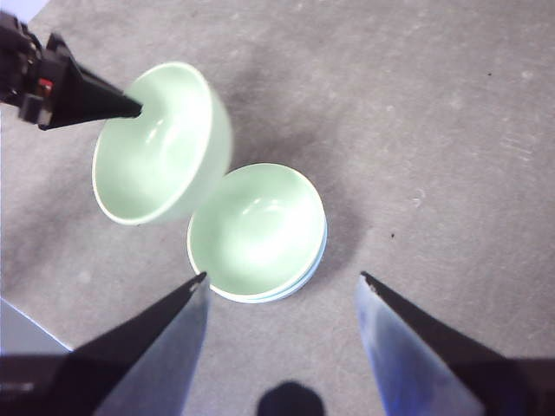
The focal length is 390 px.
If one sentence says the top green bowl at (160, 160) is not left of centre and another says the top green bowl at (160, 160) is not right of centre, which sentence is wrong, the second or the first?
the first

Does the top green bowl at (160, 160) appear somewhere other than left of the photo's centre?
no

